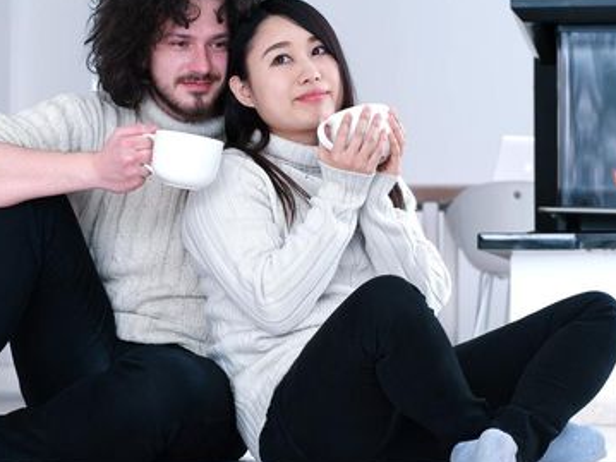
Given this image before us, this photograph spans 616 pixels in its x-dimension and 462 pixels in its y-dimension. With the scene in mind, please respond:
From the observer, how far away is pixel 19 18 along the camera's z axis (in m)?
7.86

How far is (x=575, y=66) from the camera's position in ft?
13.3

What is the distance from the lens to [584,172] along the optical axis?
4034mm

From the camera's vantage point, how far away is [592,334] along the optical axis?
2.11m

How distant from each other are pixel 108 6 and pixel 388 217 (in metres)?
0.54

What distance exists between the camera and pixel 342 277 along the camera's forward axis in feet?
7.10

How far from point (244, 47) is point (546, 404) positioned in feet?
1.98

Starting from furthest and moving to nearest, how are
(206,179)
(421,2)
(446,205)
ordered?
(421,2), (446,205), (206,179)

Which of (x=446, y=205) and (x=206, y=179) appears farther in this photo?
(x=446, y=205)

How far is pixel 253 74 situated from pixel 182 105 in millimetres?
134

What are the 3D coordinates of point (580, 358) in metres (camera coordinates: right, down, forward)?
(0.33, 0.15, 2.09)

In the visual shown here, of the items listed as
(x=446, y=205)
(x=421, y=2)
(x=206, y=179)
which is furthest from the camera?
(x=421, y=2)

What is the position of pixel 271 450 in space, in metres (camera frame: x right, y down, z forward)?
(-0.05, 0.28, 2.15)

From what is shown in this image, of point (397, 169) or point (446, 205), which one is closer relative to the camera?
point (397, 169)

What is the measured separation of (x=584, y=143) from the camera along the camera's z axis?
4.05m

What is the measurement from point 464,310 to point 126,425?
17.7ft

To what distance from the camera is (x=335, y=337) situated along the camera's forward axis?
6.55 feet

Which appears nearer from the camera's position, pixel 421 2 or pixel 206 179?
pixel 206 179

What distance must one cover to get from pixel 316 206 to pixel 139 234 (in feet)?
1.10

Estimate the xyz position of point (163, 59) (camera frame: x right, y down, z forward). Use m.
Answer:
(-0.19, -0.23, 2.28)

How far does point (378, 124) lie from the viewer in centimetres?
199

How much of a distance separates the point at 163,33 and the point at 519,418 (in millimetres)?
697

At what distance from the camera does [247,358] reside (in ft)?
7.01
